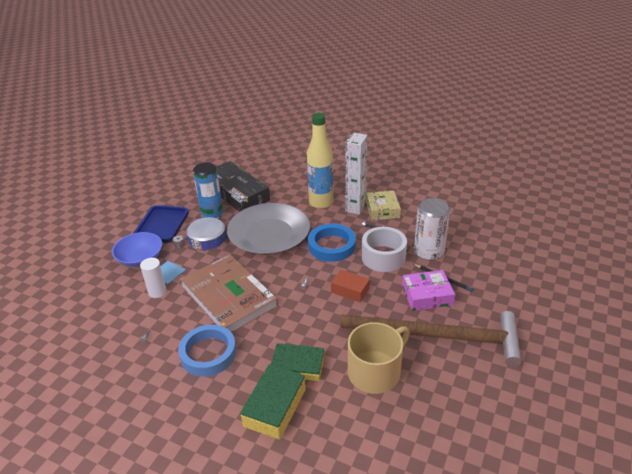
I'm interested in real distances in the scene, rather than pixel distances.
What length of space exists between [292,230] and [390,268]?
0.833 feet

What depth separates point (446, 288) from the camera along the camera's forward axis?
1107 mm

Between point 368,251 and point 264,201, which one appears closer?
point 368,251

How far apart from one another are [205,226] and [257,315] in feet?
0.932

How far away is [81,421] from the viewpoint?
93.6cm

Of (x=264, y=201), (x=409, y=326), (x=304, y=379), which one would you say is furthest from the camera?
(x=264, y=201)

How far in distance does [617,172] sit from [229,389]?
114.0cm

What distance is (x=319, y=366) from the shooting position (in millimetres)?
977

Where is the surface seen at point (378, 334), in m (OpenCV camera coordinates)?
(0.109, 0.170, 0.996)

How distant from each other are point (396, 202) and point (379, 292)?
0.924 ft

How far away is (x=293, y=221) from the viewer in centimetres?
132.9

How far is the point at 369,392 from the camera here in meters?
0.959

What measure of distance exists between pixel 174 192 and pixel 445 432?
2.943ft

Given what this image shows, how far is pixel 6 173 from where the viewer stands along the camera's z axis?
1552mm

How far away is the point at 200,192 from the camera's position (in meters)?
1.304

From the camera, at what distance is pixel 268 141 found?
1.649 metres

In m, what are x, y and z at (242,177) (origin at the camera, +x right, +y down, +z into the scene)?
(-0.184, -0.148, 1.427)

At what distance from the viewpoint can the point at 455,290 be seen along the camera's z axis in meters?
1.145

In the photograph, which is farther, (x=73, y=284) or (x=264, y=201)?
(x=264, y=201)

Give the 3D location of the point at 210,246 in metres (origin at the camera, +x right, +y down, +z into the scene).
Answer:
(-0.233, 0.021, 1.260)

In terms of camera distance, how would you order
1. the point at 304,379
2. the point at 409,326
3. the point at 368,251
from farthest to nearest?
1. the point at 368,251
2. the point at 409,326
3. the point at 304,379

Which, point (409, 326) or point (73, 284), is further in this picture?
point (73, 284)

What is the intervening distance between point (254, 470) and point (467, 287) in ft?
1.791
